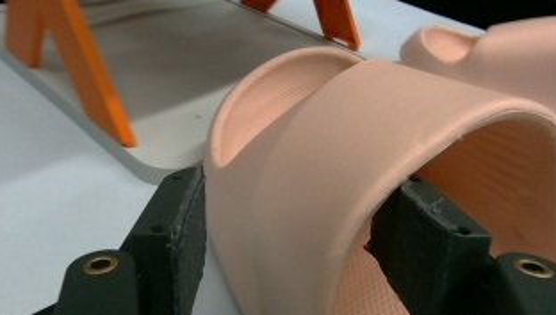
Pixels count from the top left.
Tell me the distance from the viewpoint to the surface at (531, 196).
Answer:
~136 mm
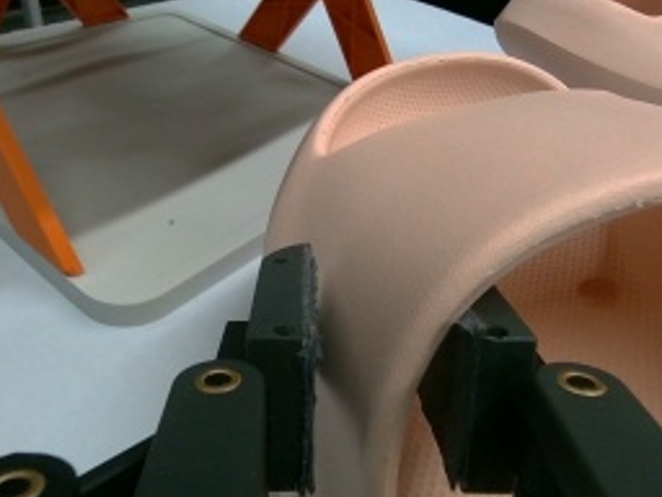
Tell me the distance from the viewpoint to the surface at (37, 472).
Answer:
~57 mm
